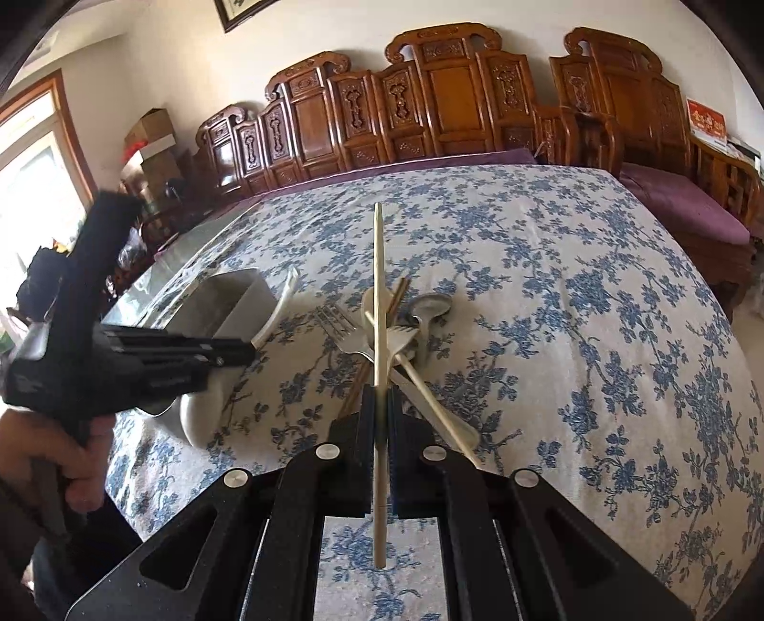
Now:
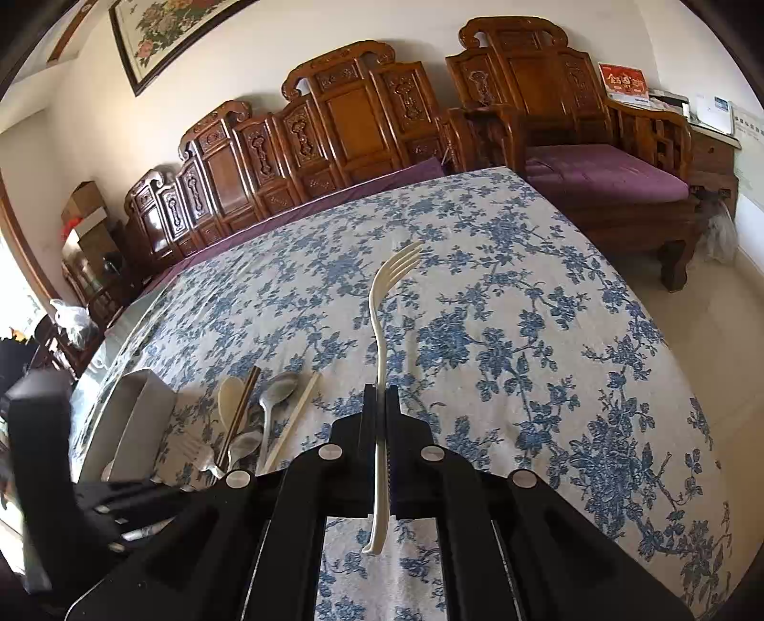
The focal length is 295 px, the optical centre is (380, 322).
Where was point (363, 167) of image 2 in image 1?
[456, 142]
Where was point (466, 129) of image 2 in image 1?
[574, 128]
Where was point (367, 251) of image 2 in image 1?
[498, 209]
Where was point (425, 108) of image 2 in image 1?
[524, 99]
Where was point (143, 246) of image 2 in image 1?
[209, 178]
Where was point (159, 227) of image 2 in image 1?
[230, 162]
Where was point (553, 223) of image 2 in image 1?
[654, 228]
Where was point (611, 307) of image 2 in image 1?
[701, 301]
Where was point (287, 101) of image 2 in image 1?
[389, 63]
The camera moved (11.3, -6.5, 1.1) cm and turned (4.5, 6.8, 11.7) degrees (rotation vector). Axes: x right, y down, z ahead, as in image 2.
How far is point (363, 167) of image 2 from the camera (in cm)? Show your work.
In image 1: (456, 142)
Lens distortion: too large to triangulate
Depth by eye ≈ 113.1 cm
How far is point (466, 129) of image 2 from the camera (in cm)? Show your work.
In image 1: (574, 128)
Lens distortion: too large to triangulate
Depth by eye ≈ 54.6 cm
